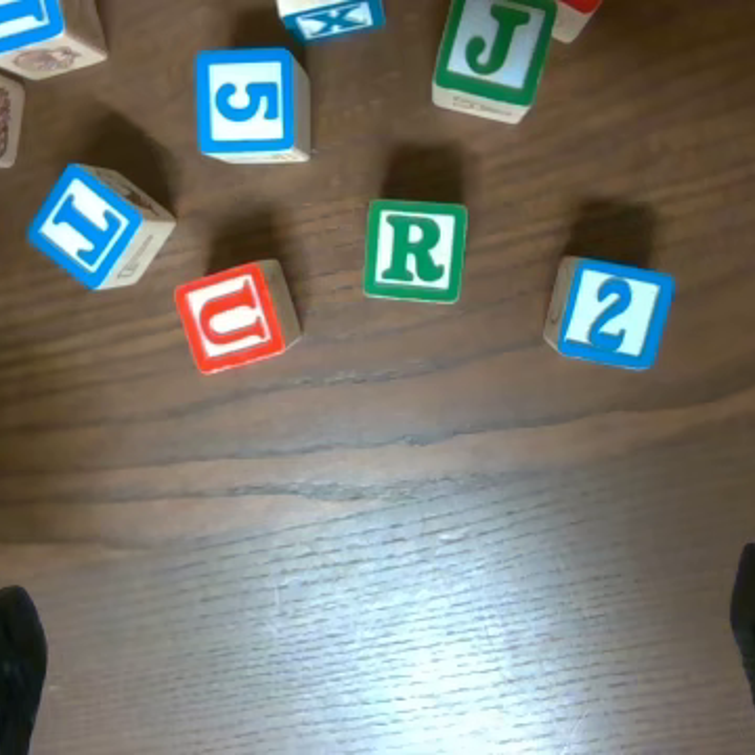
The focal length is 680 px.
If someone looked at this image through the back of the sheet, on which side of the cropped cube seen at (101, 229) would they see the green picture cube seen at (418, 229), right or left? left
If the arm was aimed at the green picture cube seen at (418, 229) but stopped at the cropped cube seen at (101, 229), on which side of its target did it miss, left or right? left
